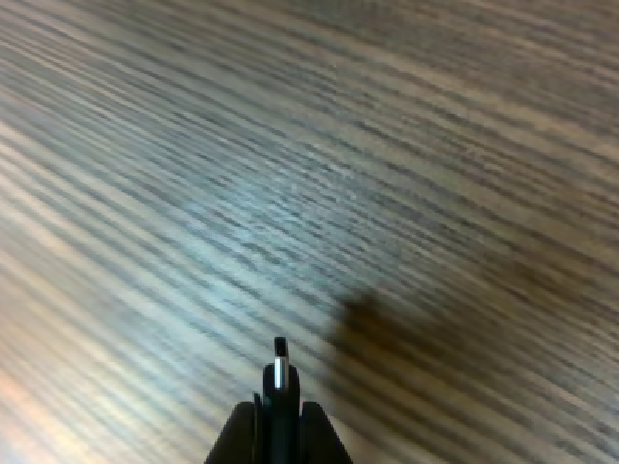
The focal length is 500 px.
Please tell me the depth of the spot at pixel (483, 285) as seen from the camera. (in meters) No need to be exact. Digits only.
0.08
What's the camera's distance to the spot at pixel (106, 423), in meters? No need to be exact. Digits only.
0.14
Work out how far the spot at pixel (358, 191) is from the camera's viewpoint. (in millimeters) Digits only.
84
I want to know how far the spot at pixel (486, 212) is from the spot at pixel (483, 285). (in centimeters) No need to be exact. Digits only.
1
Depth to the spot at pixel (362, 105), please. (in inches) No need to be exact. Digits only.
3
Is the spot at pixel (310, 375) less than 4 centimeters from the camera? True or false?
False
